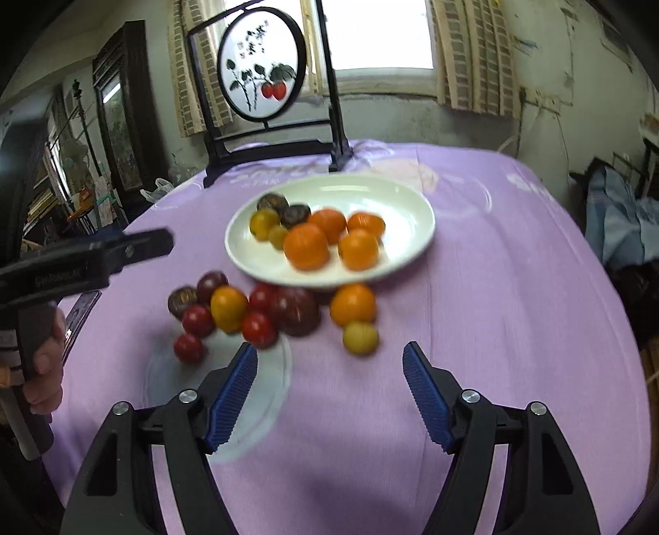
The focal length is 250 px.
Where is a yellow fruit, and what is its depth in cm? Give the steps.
Pixel: (360, 337)
Edge pixels: (342, 338), (379, 338)
Size in the image = 379 − 342 = 37 px
Real size ≈ 2.8 cm
Depth = focal length × real size ÷ size in the image = 250 × 2.8 ÷ 37 = 18.9 cm
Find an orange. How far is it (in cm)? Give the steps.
Pixel: (305, 244)
Edge pixels: (300, 224), (311, 270)
Size in the image = √((311 − 300)² + (270 − 224)²) = 47 px
Real size ≈ 4.9 cm
Depth = focal length × real size ÷ size in the image = 250 × 4.9 ÷ 47 = 26.1 cm
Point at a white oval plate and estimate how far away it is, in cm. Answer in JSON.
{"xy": [408, 214], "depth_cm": 31.4}
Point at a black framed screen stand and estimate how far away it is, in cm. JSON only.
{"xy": [223, 158], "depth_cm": 58.4}
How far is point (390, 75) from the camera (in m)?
0.794
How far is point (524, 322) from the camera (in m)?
0.181
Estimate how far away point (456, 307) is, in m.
0.210
